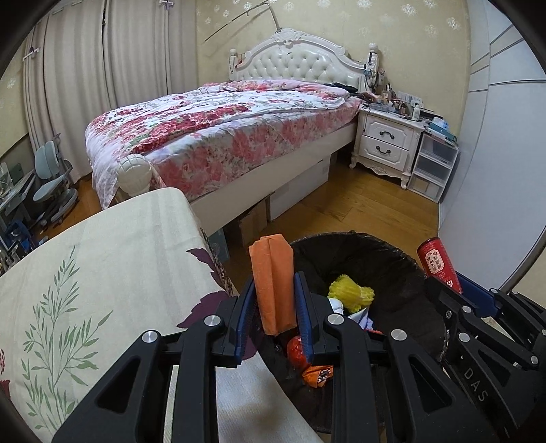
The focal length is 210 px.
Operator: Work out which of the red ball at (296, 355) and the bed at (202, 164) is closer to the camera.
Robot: the red ball
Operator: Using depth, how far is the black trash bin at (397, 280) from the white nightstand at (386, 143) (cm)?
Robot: 147.8 centimetres
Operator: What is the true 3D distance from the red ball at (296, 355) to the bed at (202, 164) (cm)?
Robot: 55.5 centimetres
